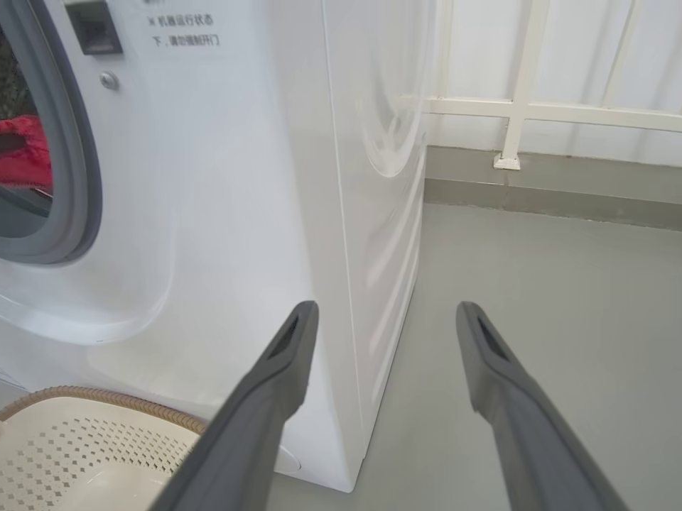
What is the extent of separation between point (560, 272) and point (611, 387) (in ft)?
0.987

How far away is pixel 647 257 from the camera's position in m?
0.747

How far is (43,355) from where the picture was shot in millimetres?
412

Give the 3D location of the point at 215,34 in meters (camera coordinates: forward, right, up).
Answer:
(0.137, -0.046, 0.081)

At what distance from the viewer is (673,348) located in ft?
1.760

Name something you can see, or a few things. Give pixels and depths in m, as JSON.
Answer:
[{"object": "white railing", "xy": [525, 106], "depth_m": 0.947}]

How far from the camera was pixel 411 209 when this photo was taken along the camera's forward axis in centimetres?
51.3

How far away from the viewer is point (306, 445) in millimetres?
334

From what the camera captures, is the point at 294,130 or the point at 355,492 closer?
the point at 294,130

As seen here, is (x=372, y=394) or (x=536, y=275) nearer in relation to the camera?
(x=372, y=394)

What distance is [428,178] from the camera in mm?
1013

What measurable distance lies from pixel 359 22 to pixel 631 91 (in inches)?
42.57

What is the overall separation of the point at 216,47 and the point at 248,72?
0.014 m

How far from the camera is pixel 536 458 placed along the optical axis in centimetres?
5.4

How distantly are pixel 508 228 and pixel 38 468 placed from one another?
99.3 cm

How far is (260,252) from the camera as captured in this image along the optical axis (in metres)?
0.195

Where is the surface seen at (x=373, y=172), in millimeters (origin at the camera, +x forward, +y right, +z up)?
(287, 26, 66)

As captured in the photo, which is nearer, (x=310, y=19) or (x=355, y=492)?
(x=310, y=19)
